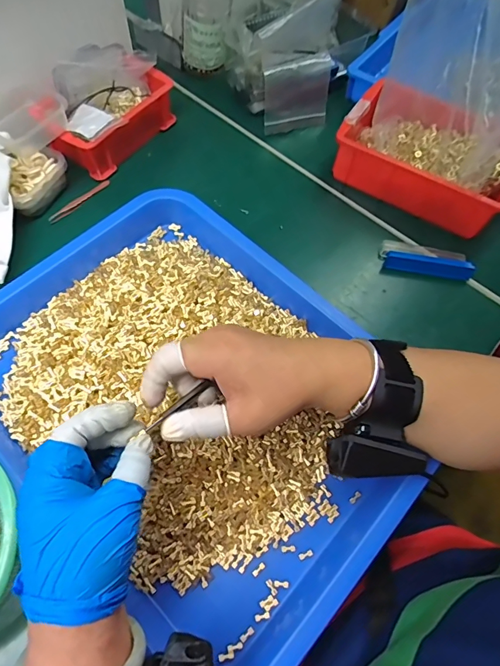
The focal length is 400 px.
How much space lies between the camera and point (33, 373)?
1.160 ft

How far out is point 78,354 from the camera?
345 mm

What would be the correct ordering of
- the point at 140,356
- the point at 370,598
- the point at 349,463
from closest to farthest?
1. the point at 349,463
2. the point at 140,356
3. the point at 370,598

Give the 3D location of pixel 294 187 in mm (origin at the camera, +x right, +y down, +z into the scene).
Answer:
(54, -178, 491)

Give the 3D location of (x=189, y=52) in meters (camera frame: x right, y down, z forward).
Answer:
(-0.082, -0.380, 0.544)

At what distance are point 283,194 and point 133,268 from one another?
0.680ft

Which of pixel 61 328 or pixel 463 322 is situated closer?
pixel 61 328

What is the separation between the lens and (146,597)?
0.983 ft

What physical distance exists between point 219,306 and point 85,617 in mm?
241

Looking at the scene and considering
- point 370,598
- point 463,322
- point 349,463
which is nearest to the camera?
point 349,463

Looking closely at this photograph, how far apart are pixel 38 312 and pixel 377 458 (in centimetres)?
33.5

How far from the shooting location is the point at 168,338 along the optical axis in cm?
33.7

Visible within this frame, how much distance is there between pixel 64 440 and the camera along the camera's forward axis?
228mm

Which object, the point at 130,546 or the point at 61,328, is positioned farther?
the point at 61,328

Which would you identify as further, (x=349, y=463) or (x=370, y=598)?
(x=370, y=598)

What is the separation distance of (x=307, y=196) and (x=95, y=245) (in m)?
0.251

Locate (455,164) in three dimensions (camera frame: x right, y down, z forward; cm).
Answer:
(22.7, -18.7, 44.4)

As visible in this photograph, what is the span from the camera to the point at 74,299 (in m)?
0.384

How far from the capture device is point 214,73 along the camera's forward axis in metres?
0.562

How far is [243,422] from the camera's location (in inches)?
9.92

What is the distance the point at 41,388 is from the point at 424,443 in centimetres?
31.4

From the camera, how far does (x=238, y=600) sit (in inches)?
11.87

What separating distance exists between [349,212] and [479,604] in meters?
0.390
